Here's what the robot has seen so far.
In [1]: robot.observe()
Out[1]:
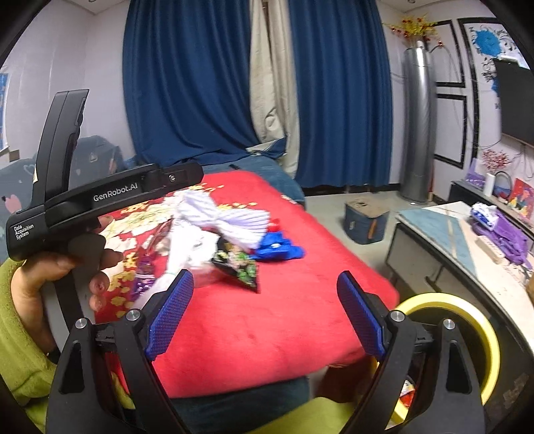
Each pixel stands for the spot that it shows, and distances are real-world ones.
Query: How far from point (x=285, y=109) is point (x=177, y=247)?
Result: 1.640 metres
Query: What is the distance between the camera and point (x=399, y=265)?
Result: 0.764 metres
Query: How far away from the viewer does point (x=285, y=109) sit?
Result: 1.551 metres
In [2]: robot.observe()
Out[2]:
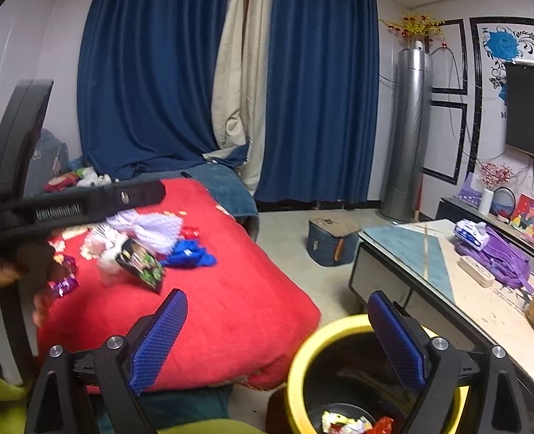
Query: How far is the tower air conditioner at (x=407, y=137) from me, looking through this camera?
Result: 1.858 metres
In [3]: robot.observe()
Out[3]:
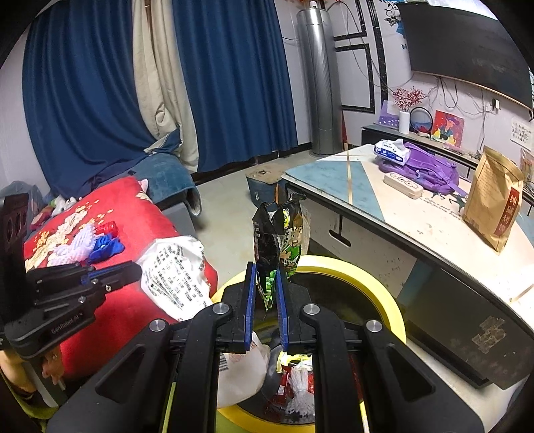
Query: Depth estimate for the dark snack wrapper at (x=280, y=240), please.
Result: 0.114 metres
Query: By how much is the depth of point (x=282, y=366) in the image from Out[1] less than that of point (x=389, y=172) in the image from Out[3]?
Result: 0.526 metres
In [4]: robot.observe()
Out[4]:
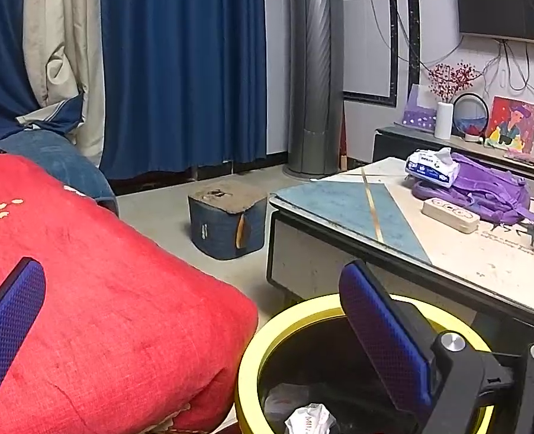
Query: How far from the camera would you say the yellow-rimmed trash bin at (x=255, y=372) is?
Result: 0.316 metres
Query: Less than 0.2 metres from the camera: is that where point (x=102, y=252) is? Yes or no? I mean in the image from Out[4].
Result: No
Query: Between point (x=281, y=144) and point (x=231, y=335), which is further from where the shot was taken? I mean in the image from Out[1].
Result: Point (x=281, y=144)
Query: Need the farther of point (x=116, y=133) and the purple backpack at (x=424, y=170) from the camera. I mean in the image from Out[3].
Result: Point (x=116, y=133)
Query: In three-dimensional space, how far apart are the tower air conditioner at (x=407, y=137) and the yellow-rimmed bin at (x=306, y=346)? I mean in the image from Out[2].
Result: 2.218 metres
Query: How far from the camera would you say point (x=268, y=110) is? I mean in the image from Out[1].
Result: 1.541 metres
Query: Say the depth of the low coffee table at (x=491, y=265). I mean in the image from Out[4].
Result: 0.647 metres
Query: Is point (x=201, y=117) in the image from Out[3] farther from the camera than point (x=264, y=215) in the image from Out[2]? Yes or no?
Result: No
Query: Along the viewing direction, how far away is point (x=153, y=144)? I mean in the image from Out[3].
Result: 1.450 metres
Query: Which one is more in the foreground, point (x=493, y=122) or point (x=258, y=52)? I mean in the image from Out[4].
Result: Point (x=493, y=122)
